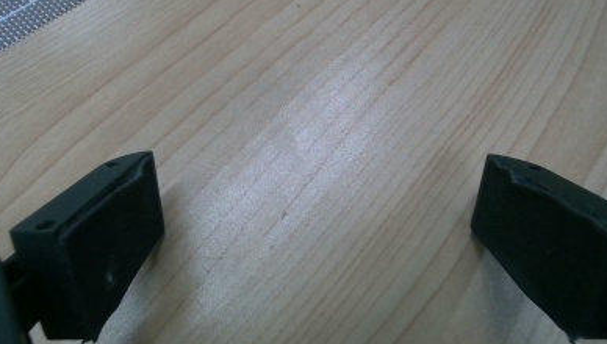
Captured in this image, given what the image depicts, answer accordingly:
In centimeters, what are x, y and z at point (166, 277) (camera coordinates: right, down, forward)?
(-3.8, 2.9, 9.2)

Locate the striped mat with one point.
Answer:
[10,14]

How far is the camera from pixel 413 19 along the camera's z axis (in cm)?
13.3

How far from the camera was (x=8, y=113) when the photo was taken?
0.357 ft

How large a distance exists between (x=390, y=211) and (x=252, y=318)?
49 mm

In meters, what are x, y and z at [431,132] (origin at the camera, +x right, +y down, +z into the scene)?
(0.042, -0.013, 0.113)

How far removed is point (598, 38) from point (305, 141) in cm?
12.2

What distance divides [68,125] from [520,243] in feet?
0.435

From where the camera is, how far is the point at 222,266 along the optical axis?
94mm

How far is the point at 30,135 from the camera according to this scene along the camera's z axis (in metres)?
0.106

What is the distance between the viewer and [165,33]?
0.125 metres

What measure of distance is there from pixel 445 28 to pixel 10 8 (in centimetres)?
16.6

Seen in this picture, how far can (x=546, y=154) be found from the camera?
11.2 centimetres

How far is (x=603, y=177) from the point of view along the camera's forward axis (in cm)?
10.9

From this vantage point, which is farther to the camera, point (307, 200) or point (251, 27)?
point (251, 27)

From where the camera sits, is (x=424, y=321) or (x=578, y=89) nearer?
(x=424, y=321)

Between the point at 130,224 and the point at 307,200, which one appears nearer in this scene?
the point at 130,224

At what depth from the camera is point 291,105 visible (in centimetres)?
11.5
